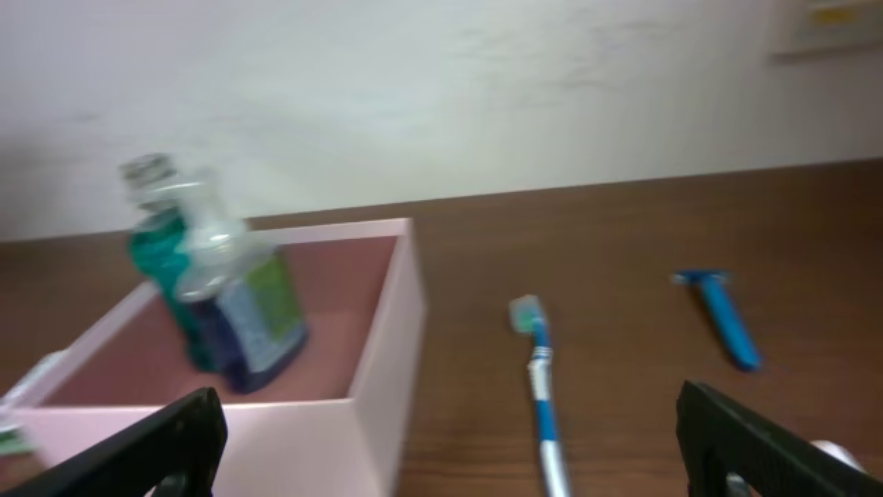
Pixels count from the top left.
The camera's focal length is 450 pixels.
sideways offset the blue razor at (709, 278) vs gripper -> Just about 8.9 inches to the right.
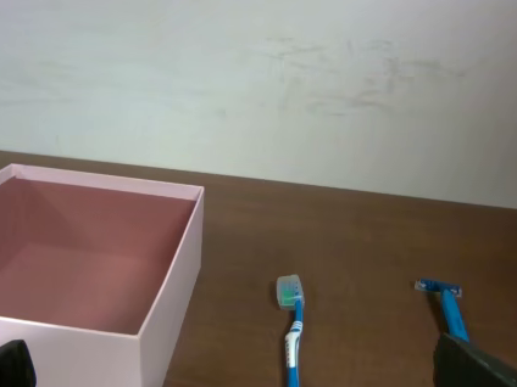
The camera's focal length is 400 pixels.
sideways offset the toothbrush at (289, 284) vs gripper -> Just about 2.4 inches to the right.
